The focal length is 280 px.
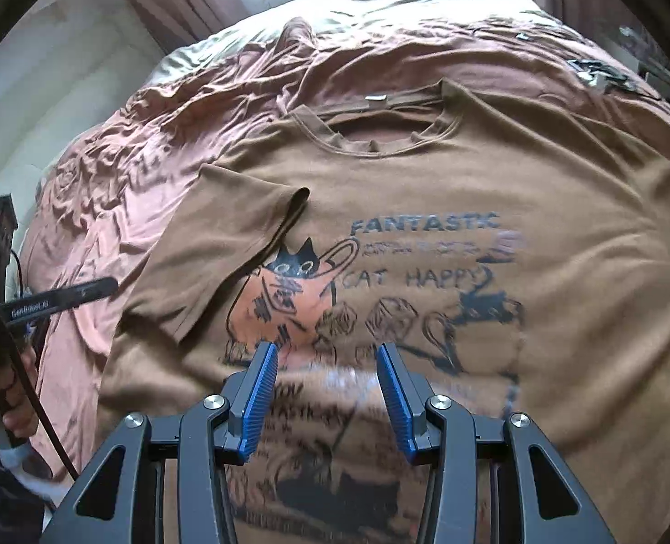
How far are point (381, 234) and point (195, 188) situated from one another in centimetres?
28.7

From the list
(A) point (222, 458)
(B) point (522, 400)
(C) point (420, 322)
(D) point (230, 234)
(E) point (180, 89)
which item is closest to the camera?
(A) point (222, 458)

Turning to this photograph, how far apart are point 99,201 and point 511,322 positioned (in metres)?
0.800

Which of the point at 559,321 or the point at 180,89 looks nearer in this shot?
the point at 559,321

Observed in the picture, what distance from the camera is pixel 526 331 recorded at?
5.87 inches

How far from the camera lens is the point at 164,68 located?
0.725 metres

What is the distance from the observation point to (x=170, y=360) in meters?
0.225

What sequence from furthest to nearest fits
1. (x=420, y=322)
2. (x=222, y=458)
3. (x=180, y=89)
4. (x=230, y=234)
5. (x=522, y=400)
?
(x=180, y=89) > (x=230, y=234) > (x=420, y=322) > (x=522, y=400) > (x=222, y=458)

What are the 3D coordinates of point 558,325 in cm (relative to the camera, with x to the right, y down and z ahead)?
(14.7, 3.4, 14.2)

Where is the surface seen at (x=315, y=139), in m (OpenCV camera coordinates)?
(-0.023, -0.158, 0.315)

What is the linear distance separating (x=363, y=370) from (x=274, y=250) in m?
0.134

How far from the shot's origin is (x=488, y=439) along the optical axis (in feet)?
0.207

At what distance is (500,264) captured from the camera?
18.0cm

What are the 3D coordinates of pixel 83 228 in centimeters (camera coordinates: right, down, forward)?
(-60.6, -10.9, 48.1)

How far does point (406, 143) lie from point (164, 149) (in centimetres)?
49.1

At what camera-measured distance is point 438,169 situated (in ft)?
0.799

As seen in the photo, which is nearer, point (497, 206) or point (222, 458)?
point (222, 458)

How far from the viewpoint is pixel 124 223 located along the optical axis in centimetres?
43.3

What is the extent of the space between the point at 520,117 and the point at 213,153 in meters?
0.435

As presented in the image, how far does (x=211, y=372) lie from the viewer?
206 millimetres

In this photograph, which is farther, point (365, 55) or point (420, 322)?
point (365, 55)

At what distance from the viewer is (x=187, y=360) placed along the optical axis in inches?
8.66

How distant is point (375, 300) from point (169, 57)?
1236mm
